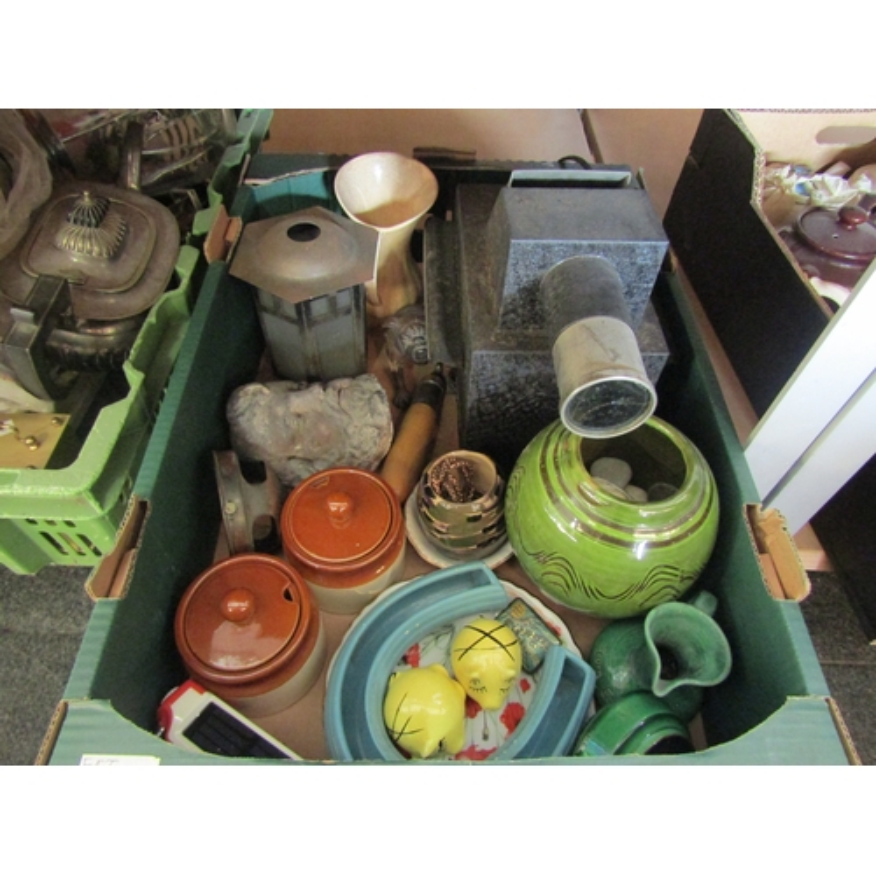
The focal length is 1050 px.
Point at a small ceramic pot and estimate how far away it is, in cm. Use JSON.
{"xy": [612, 524], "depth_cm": 69.7}
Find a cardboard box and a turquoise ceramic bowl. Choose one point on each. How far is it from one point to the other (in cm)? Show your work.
Cardboard box: at (188, 542), depth ≈ 76.9 cm
Turquoise ceramic bowl: at (405, 633), depth ≈ 74.8 cm
Difference across the image ≈ 17.2 cm
Depth difference = 76.9 − 74.8 = 2.1 cm
Total distance = √(difference across the image² + depth difference²) = √(17.2² + 2.1²) = 17.3 cm
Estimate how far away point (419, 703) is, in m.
0.701
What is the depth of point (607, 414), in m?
0.634
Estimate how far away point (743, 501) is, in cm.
72.6
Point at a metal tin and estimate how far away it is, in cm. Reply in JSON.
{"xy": [310, 291], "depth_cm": 77.9}
